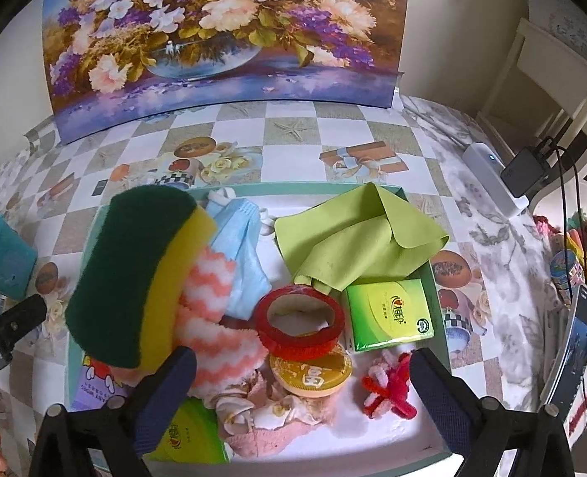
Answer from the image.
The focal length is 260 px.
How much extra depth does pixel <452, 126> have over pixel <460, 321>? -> Approximately 16.4 centimetres.
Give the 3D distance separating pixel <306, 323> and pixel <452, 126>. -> Approximately 41.1 centimetres.
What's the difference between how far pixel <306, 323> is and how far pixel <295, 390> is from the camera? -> Approximately 4.9 centimetres.
